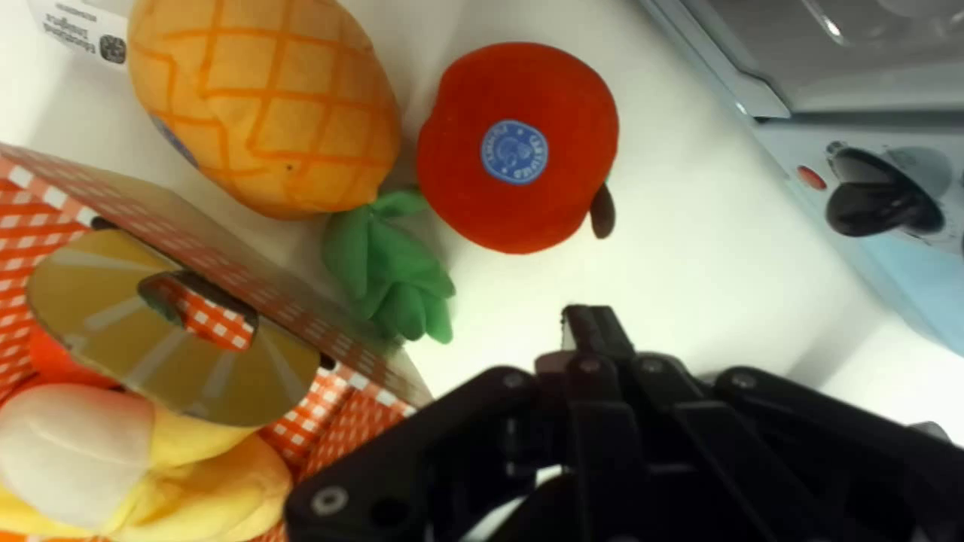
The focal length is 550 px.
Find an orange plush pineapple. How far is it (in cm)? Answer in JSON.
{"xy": [263, 113], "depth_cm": 17.8}
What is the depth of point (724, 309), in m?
0.280
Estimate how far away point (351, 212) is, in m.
0.219
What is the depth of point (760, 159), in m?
0.259
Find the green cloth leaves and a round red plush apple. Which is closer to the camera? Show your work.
Green cloth leaves: pixel (399, 272), depth ≈ 23.4 cm
Round red plush apple: pixel (520, 151), depth ≈ 18.8 cm
Depths: 18.8 < 23.4
Closer to the camera: round red plush apple
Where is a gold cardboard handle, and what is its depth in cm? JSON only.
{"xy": [166, 364], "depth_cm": 15.0}
